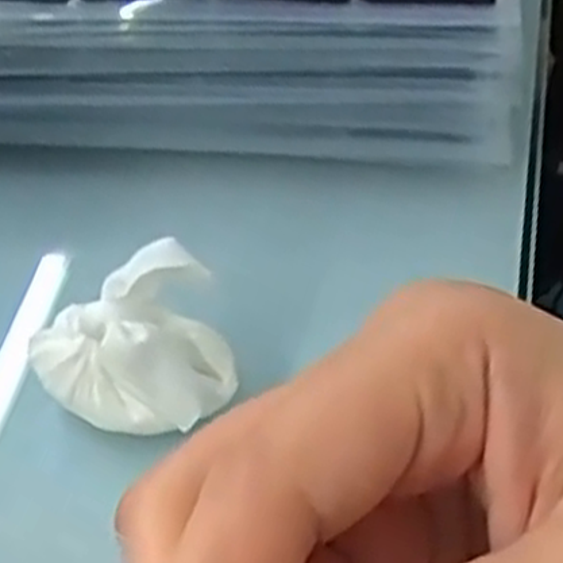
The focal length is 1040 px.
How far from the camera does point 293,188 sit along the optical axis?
423 mm

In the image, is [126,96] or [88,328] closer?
[88,328]

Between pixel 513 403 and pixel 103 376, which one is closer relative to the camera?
pixel 513 403

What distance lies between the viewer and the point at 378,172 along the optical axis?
1.345 ft

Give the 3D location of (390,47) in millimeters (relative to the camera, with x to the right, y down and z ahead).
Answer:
(39, -83, 375)

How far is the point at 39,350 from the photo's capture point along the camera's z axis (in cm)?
33.6

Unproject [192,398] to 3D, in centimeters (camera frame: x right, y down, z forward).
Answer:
(-2.8, 3.7, 32.4)

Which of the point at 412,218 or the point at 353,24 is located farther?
the point at 412,218

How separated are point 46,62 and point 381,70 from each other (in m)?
0.13

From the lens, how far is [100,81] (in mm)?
399

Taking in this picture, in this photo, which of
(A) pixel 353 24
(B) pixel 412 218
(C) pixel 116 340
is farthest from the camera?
(B) pixel 412 218

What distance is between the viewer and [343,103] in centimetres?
39.1

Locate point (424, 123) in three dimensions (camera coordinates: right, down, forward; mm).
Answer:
(53, -59, 392)

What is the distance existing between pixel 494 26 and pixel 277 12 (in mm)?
77

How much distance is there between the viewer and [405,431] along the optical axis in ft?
0.47

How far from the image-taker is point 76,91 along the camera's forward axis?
403mm

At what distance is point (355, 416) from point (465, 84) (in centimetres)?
26.1

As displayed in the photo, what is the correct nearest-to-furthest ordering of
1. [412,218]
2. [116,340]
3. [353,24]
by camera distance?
1. [116,340]
2. [353,24]
3. [412,218]

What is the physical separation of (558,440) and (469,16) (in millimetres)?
254

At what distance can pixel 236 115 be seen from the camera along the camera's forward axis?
400 millimetres

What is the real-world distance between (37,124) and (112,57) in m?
0.05

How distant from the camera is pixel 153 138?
1.355 ft
